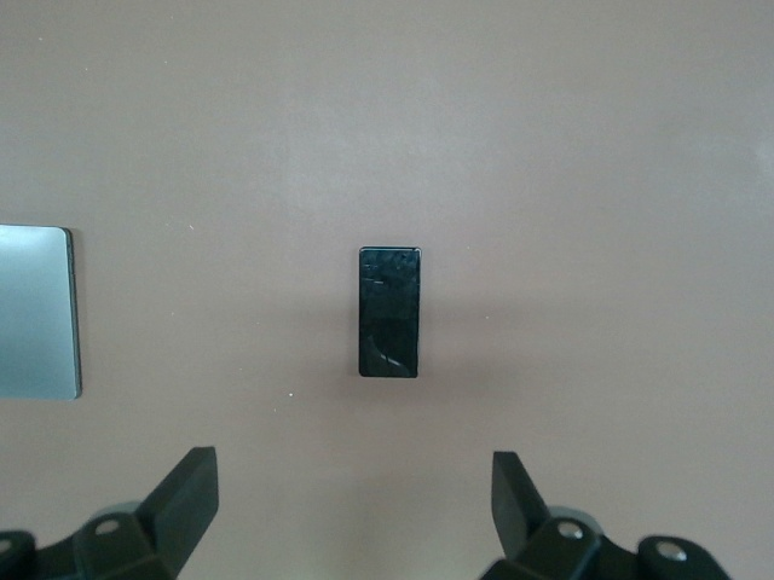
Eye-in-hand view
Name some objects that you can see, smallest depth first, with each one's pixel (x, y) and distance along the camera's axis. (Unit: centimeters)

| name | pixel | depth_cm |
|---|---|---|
| black smartphone | [390, 278] | 54.9 |
| silver laptop | [39, 352] | 56.4 |

